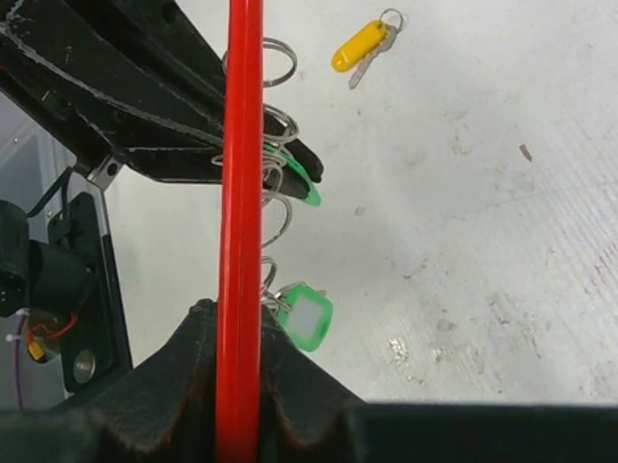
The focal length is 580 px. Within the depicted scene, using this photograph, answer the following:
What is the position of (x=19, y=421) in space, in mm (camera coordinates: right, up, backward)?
(-16, -11, -31)

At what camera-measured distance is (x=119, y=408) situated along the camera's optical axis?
0.07m

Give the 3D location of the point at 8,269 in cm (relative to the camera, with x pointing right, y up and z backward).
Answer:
(-24.2, -3.1, -43.6)

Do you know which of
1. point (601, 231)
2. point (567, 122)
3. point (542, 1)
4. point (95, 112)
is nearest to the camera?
point (95, 112)

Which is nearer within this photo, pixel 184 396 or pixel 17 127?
pixel 184 396

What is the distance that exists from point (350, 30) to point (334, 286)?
0.666 ft

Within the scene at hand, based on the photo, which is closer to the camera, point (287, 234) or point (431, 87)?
point (431, 87)

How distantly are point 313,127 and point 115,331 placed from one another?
0.25 meters

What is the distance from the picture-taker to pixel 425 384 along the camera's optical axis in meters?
0.34

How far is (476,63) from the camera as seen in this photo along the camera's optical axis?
388mm

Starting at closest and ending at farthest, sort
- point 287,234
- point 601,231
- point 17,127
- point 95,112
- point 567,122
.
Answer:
point 95,112 < point 601,231 < point 567,122 < point 287,234 < point 17,127

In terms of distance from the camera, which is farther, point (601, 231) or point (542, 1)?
point (542, 1)

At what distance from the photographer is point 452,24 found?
0.41 metres

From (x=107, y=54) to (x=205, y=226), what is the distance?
298mm

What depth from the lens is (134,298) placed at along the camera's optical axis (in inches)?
19.91

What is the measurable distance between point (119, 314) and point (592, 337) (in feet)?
1.23

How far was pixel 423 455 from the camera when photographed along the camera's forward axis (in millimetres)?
32

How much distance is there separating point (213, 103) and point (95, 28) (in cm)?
4.9

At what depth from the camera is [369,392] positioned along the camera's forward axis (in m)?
0.36

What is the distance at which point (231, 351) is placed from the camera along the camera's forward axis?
84 mm

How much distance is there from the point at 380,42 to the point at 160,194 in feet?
0.78

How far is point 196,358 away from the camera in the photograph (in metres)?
0.10

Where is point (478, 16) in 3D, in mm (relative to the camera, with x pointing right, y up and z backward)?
(112, 143, -398)
